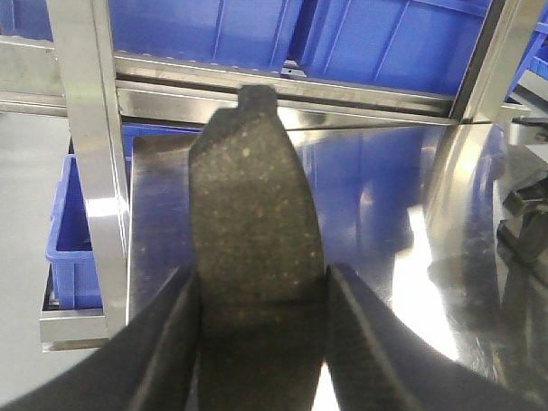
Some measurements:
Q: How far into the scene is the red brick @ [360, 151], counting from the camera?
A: Red brick not found.
